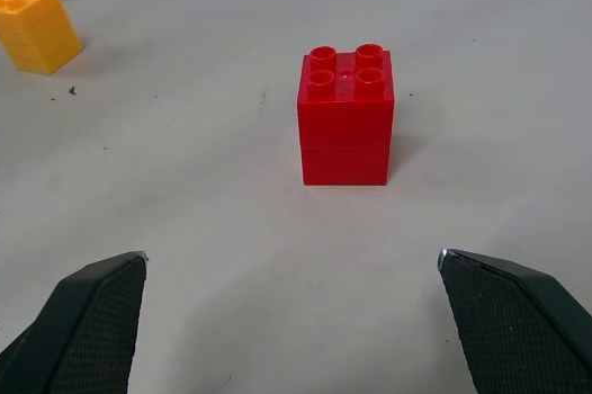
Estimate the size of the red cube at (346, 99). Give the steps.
Actual size ≈ 4.4 cm
Opposite edges: (346, 53), (346, 184)
Apparent size = 184 - 53 = 131 px
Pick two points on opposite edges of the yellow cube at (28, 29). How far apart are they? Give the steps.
Actual size ≈ 3.9 cm
Opposite edges: (2, 43), (64, 10)
Apparent size = sqrt((64 - 2)^2 + (43 - 10)^2) = 70 px
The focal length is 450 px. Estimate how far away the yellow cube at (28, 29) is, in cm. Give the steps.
Distance from the camera = focal length * actual size / apparent size = 450 * 3.9 / 70 = 25.1 cm
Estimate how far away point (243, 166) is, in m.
0.17
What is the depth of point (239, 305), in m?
0.13
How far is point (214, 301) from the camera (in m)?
0.13
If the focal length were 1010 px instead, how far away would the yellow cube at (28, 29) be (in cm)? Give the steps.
Distance from the camera = focal length * actual size / apparent size = 1010 * 3.9 / 70 = 56.3 cm
